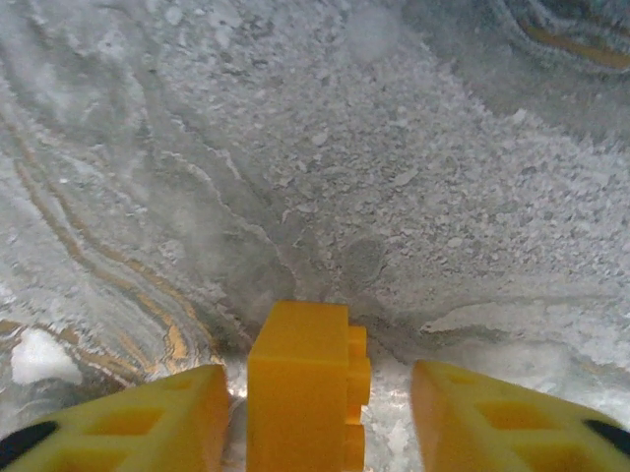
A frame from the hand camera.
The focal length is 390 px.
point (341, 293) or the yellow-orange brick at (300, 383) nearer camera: The yellow-orange brick at (300, 383)
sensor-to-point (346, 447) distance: 8 centimeters
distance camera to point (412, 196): 9 centimeters
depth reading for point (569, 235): 9 centimeters
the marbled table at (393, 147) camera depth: 9 centimeters
